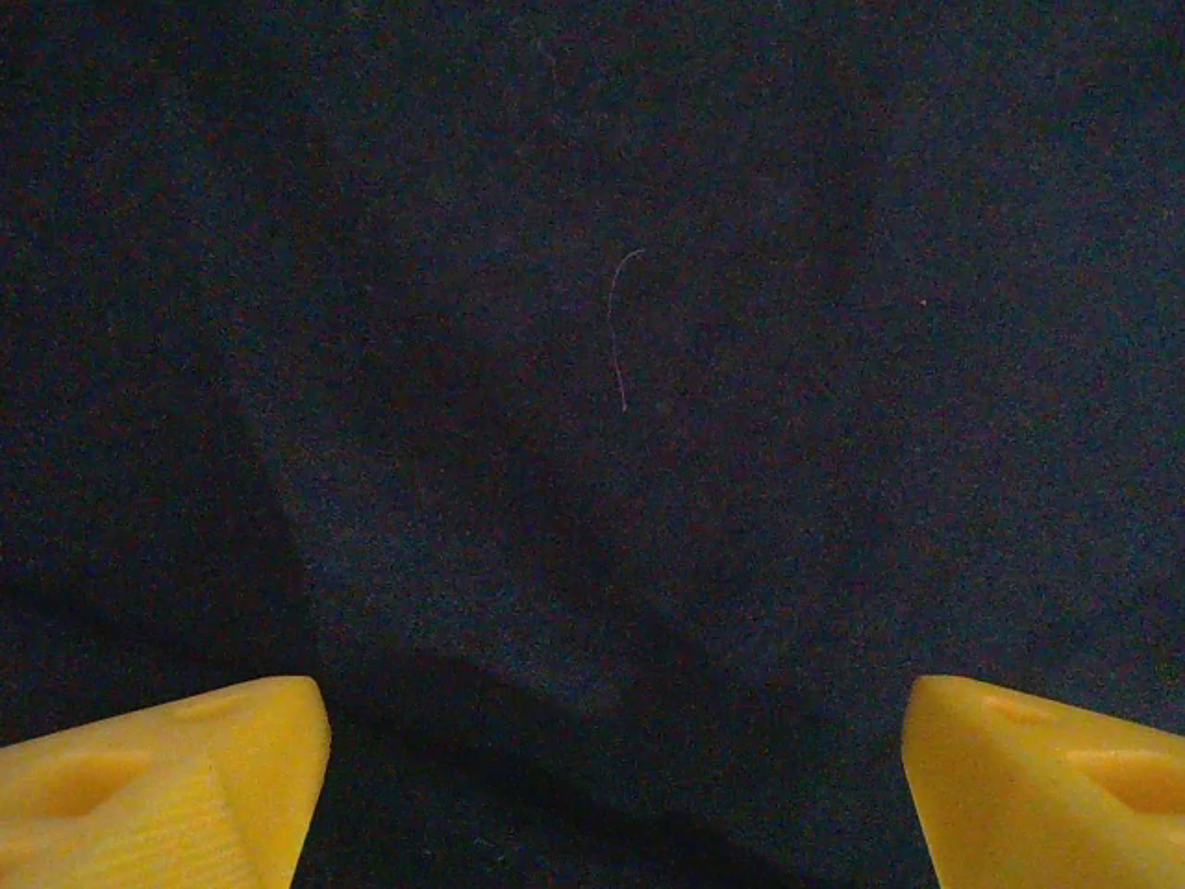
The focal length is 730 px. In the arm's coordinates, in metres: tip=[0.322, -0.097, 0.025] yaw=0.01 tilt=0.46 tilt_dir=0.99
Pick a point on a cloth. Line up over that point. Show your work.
Cloth: at (648, 369)
Where the gripper would land: (588, 682)
Error right in the picture ~ 0.008 m
Error up in the picture ~ 0.045 m
Picture right, in the arm's axes = (cos(yaw), sin(yaw)) = (cos(0.01), sin(0.01)) = (1.000, 0.010)
Picture up, in the arm's axes = (-sin(yaw), cos(yaw)) = (-0.010, 1.000)
Move = error right * picture right + error up * picture up = 0.008 * (1.000, 0.010) + 0.045 * (-0.010, 1.000) = (0.008, 0.045) m
Goal = tip + move = (0.322, -0.097) + (0.008, 0.045) = (0.330, -0.052) m
Length of the move = sqrt(0.008**2 + 0.045**2) = 0.046 m
Lined up before moving (within 0.02 m)? 0.046 >= 0.02, so no
